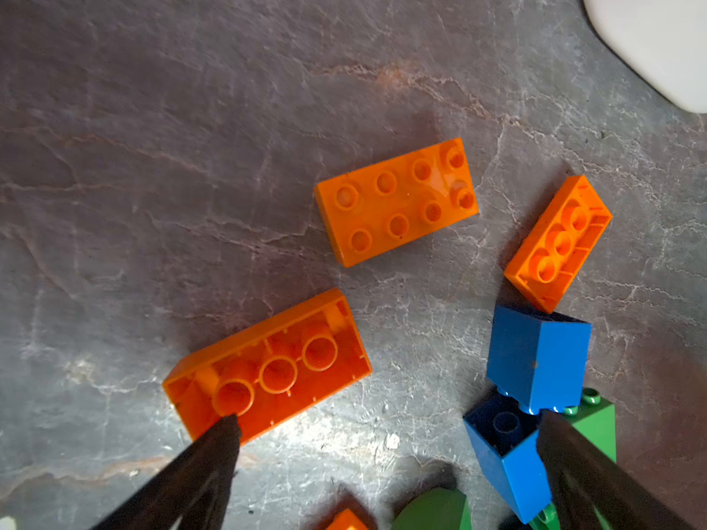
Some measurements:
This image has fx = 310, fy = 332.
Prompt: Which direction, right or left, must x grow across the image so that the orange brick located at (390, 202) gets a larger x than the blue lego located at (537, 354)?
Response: left

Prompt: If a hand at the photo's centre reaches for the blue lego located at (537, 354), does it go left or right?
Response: right

